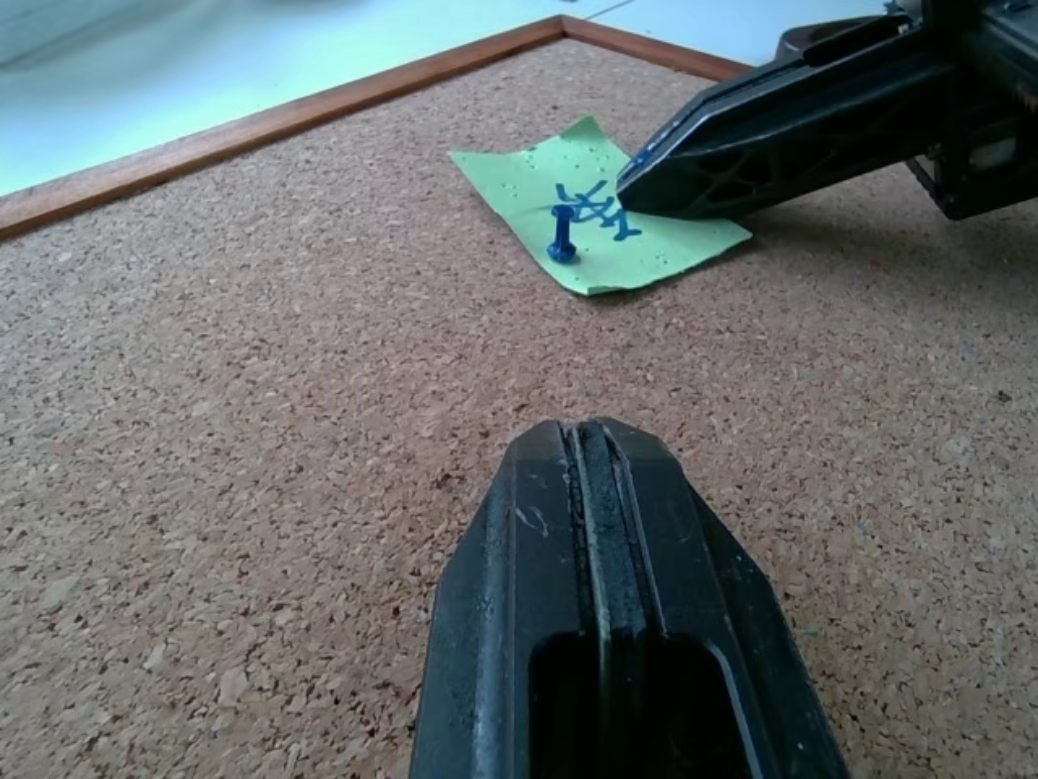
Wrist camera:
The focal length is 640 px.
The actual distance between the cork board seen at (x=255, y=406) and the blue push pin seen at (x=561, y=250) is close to 8.0 centimeters.
